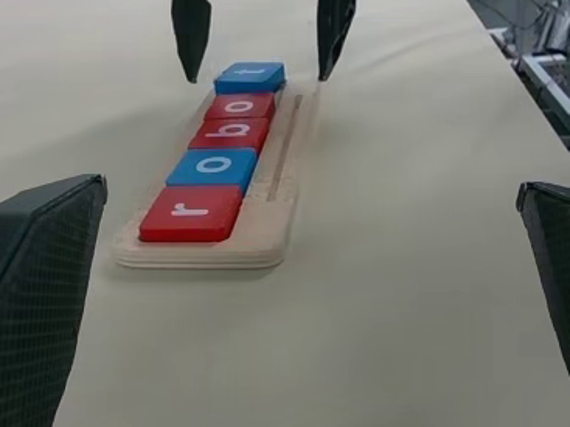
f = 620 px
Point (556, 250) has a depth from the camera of 9.2 centimeters.
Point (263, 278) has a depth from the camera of 21.4 centimeters.
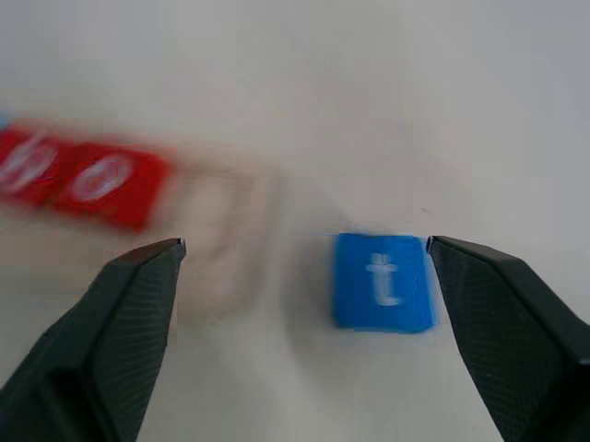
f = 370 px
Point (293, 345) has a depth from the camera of 11.7 centimeters.
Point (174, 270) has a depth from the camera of 9.6 centimeters.
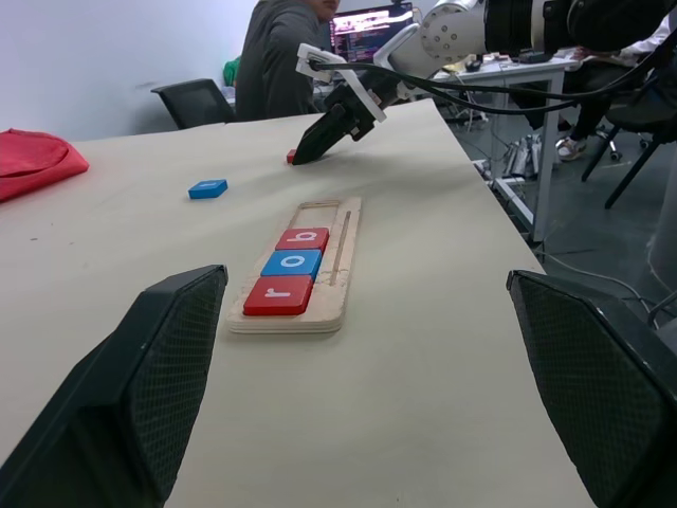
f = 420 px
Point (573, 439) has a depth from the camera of 7.5 centimeters.
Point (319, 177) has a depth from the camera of 47.9 centimeters.
